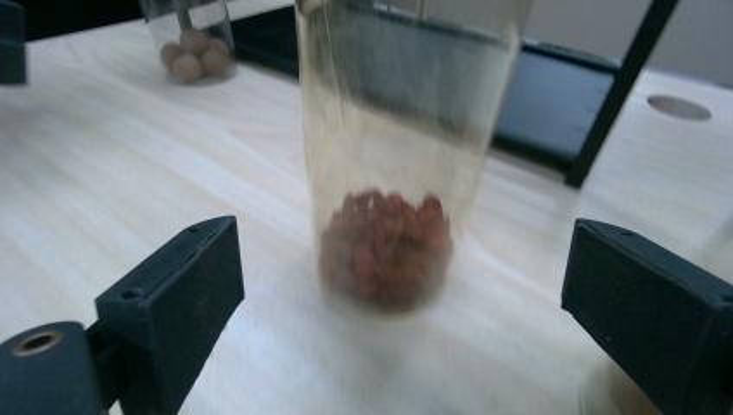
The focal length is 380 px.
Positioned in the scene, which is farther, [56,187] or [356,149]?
[56,187]

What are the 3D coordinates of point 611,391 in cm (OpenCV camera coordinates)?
(9.1, 6.8, 13.8)

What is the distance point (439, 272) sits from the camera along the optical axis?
0.508 ft

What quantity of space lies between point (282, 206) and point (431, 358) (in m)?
0.11

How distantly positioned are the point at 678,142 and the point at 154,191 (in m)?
0.37

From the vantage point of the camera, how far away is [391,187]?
0.12 m

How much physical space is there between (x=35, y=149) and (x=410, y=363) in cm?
26.6

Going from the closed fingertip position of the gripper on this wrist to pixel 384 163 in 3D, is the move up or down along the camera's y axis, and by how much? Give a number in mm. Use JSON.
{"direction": "up", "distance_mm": 20}

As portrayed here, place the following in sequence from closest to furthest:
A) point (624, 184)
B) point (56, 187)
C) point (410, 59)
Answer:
1. point (410, 59)
2. point (56, 187)
3. point (624, 184)

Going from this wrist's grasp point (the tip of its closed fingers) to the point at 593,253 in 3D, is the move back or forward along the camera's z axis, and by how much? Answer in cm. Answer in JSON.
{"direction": "back", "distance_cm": 2.8}

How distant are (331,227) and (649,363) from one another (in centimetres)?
9.8

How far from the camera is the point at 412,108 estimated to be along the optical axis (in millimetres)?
102

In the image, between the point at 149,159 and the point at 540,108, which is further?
the point at 540,108

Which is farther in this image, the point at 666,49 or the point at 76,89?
the point at 666,49

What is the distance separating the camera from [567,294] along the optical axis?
0.310 feet

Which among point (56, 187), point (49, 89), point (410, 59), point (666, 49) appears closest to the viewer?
point (410, 59)

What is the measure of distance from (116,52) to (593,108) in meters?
0.44

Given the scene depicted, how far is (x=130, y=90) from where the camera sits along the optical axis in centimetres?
30.6

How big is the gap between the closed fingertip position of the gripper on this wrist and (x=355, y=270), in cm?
4.1

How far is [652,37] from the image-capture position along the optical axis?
0.567 feet

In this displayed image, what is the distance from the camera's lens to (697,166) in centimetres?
25.9

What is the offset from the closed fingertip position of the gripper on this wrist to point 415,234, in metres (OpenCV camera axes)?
(0.009, 0.003, 0.020)

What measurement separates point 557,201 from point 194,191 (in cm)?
21.2

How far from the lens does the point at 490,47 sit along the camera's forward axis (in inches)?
3.69

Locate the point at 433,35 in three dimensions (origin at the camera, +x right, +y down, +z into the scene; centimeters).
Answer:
(1.6, -4.1, 8.9)

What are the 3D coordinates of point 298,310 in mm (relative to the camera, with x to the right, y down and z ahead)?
(-29, 44, 160)

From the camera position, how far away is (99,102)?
0.947 feet
